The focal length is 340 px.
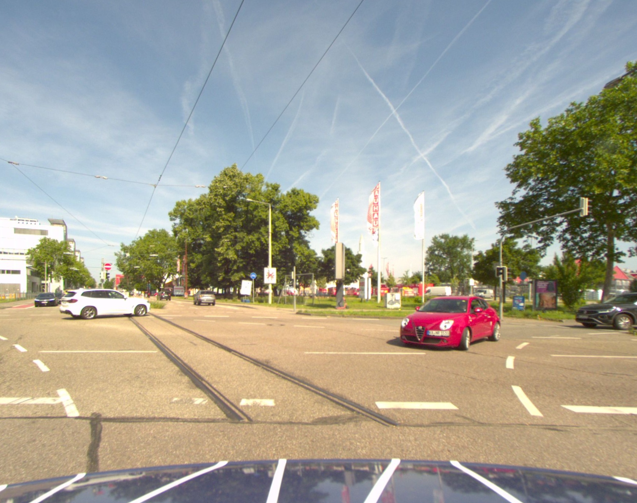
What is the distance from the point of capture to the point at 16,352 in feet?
26.3

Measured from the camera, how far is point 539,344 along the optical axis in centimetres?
1105

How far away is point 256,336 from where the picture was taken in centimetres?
1159

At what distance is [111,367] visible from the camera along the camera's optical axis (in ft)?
22.0

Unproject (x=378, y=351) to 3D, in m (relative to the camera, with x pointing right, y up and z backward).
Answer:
(1.56, -2.74, -9.11)

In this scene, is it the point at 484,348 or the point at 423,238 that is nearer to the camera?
the point at 484,348

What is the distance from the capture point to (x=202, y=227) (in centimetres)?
7178

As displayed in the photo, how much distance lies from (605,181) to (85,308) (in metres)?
27.8

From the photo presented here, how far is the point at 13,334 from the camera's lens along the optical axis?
439 inches

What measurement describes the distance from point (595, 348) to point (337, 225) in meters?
29.5

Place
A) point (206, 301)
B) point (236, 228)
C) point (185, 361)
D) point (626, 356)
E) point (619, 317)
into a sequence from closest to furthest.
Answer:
point (185, 361) < point (626, 356) < point (619, 317) < point (206, 301) < point (236, 228)

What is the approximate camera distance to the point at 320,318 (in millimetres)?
20503

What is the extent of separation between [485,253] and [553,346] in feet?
98.8

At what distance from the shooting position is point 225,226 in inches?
1990

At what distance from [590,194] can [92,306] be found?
27904 millimetres

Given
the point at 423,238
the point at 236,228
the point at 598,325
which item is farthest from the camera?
the point at 236,228

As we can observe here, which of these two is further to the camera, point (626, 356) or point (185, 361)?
point (626, 356)

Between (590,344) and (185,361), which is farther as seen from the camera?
(590,344)

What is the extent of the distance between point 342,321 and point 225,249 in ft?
116

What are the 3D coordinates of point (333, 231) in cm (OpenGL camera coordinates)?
(127, 211, -3856)

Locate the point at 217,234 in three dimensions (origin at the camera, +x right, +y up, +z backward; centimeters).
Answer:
(-1623, 256, -5191)

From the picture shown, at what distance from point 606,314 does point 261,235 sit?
137ft

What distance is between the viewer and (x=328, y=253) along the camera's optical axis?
51.9 m
